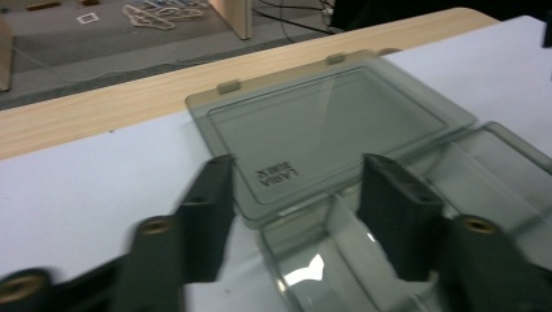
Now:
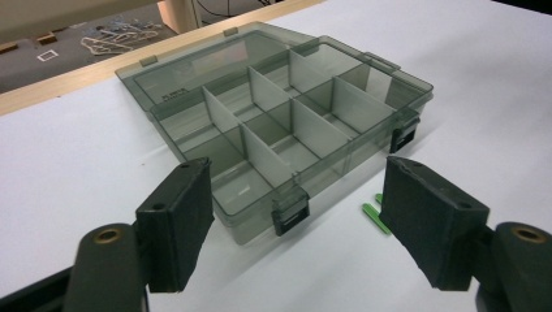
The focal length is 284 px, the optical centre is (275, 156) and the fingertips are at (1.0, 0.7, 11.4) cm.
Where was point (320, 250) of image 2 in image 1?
out of view
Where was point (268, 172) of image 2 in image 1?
out of view
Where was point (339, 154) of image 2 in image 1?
out of view
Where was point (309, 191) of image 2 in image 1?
out of view
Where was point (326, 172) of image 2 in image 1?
out of view
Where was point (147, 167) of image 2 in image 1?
[233, 296]
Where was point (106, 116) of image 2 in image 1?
[173, 181]
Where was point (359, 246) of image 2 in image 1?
out of view
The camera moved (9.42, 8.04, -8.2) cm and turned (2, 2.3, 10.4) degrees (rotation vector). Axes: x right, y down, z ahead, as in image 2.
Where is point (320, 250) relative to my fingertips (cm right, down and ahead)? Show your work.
Match in image 1: out of view, so can't triangulate
Depth: about 18.3 cm
Right of the camera = (x - centre x) * depth / focal length = (320 - 275) * 18.3 / 284 = 2.9 cm
Down from the camera = (y - centre y) * depth / focal length = (250 - 156) * 18.3 / 284 = 6.1 cm
From the fingertips = (right, down, depth) - fingertips = (2.9, 6.1, 18.3) - (1.0, 0.7, 11.4) = (1.9, 5.4, 6.9) cm
If I closed now, would that point be between the fingertips? no
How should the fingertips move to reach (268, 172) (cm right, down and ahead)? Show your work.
Match in image 1: out of view, so can't triangulate
Depth: about 20.9 cm
Right of the camera = (x - centre x) * depth / focal length = (268 - 275) * 20.9 / 284 = -0.5 cm
Down from the camera = (y - centre y) * depth / focal length = (172 - 156) * 20.9 / 284 = 1.2 cm
From the fingertips = (right, down, depth) - fingertips = (-0.5, 1.2, 20.9) - (1.0, 0.7, 11.4) = (-1.5, 0.5, 9.5) cm
If I closed now, would that point be between the fingertips? no
